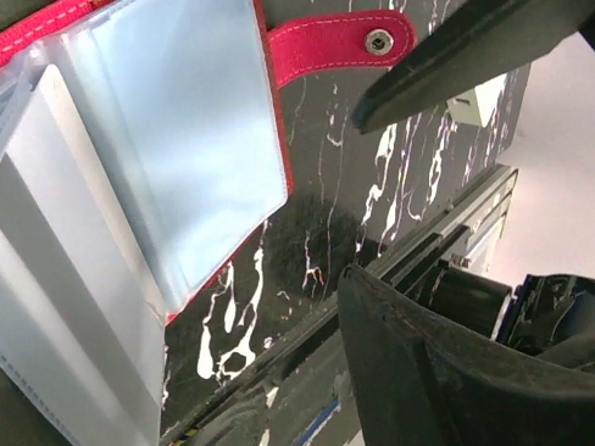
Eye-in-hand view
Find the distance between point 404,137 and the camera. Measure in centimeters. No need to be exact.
32
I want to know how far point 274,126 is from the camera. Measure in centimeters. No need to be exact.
18
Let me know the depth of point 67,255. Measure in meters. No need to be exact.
0.10
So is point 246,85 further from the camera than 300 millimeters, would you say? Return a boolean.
False
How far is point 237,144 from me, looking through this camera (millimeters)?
165
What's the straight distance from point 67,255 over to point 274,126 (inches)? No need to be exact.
4
